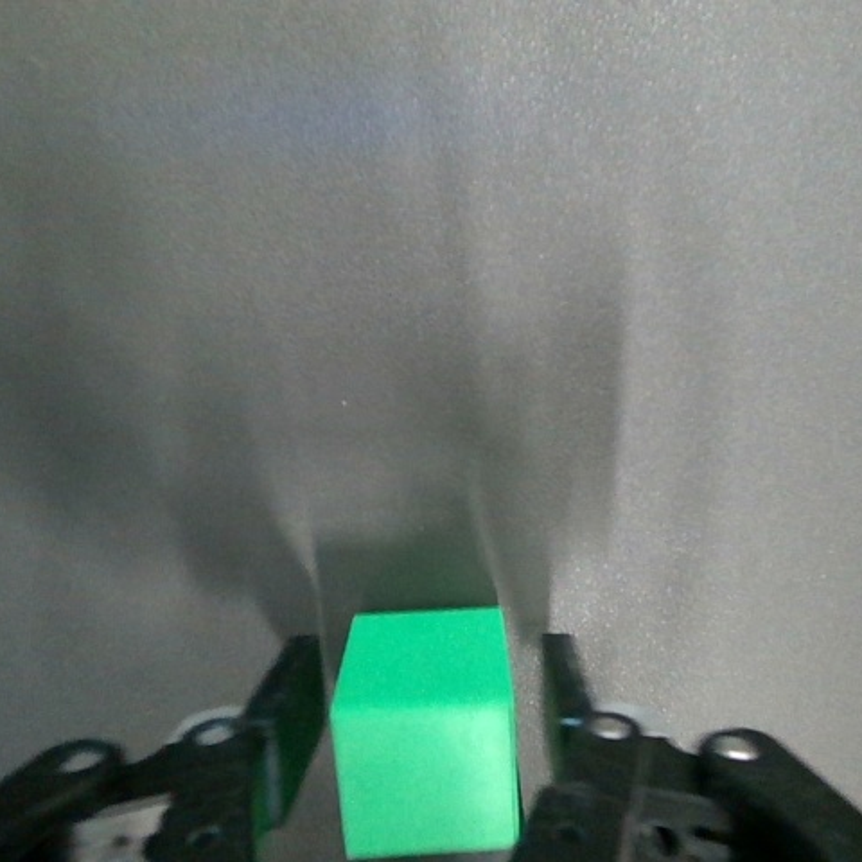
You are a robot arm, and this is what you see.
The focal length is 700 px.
Input: The green cube near (426, 730) — depth? I need it in centimetres. Answer in JSON.
Output: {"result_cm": 13.0}
